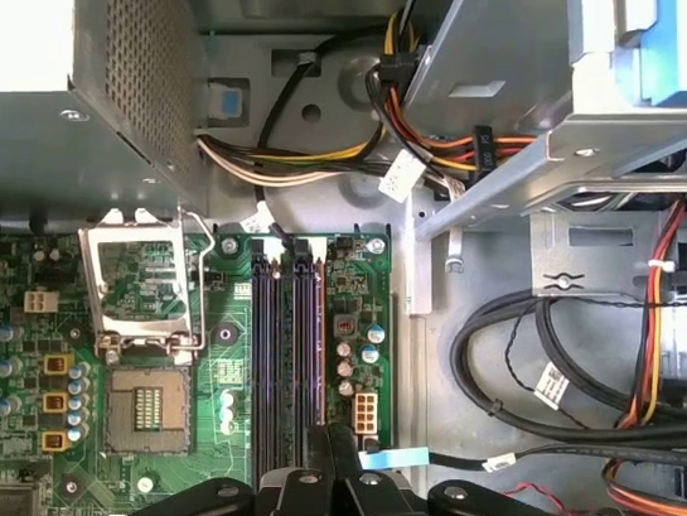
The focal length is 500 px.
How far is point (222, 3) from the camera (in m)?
0.241
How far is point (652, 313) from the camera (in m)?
0.191
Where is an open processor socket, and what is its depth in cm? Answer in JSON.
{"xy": [145, 415], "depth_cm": 24.3}
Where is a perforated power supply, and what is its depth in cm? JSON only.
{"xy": [131, 68], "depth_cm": 14.4}
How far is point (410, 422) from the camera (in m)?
0.253
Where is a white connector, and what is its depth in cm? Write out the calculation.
Pixel: (366, 415)
Edges: (364, 392), (364, 435)
Size in the image = 435 - 392 = 43 px
Real size ~ 2.0 cm
Distance from the camera = focal length * real size / size in the image = 500 * 2.0 / 43 = 23.3 cm
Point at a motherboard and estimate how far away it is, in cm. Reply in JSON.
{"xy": [5, 398], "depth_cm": 24.5}
